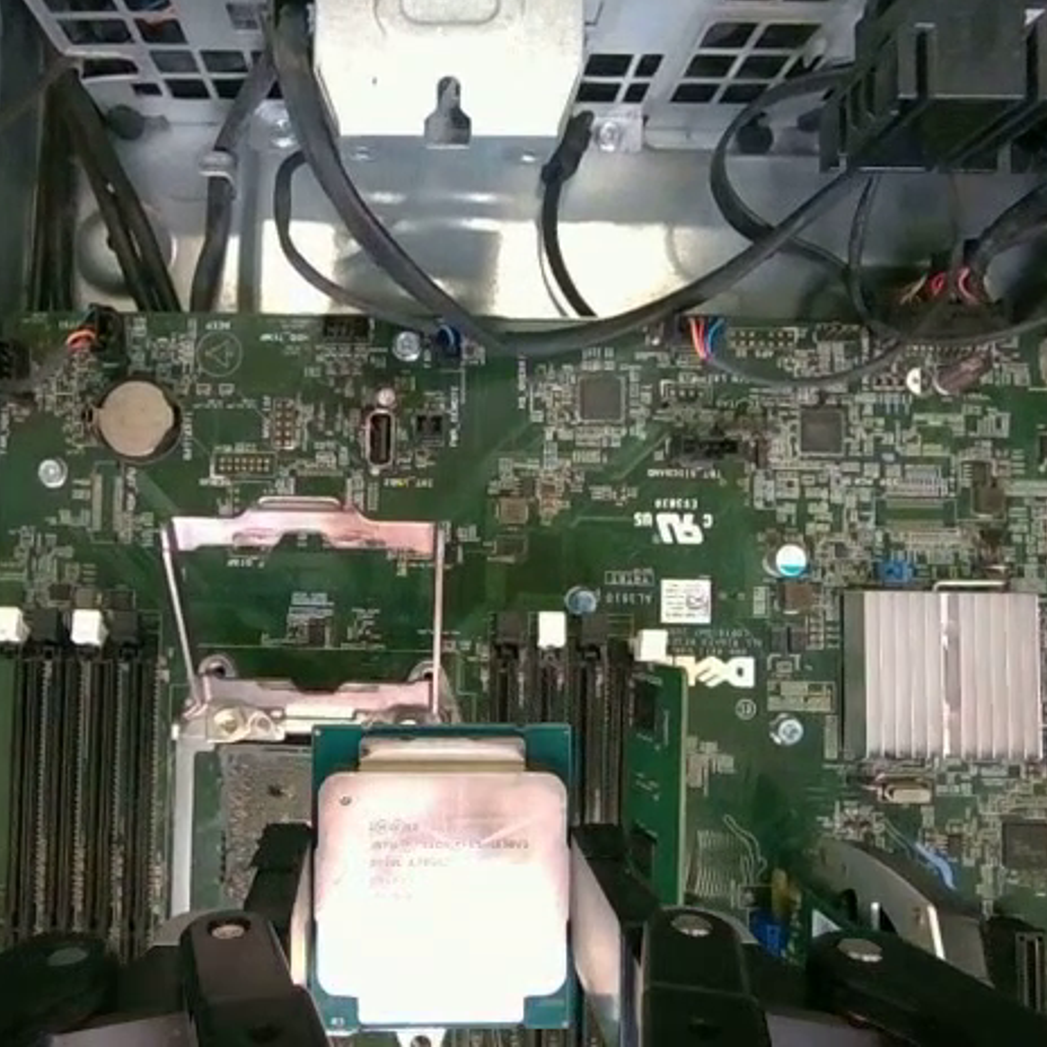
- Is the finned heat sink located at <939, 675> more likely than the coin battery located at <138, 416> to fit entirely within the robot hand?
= no
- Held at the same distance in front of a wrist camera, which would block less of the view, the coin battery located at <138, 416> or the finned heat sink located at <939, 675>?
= the coin battery
